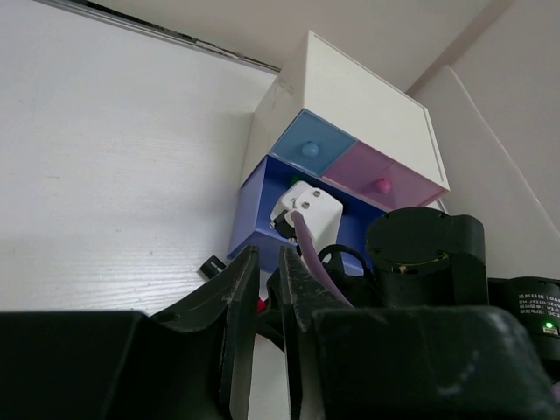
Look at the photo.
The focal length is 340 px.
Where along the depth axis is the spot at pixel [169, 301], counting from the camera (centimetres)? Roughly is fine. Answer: 35 centimetres.
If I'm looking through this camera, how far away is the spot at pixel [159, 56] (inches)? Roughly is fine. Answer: 20 inches.
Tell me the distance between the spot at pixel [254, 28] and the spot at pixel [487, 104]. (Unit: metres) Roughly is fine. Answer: 0.52 metres.
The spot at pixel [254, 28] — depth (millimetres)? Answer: 605 millimetres.
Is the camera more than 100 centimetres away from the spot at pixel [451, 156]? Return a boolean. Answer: False
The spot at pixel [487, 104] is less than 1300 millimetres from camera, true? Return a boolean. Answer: True
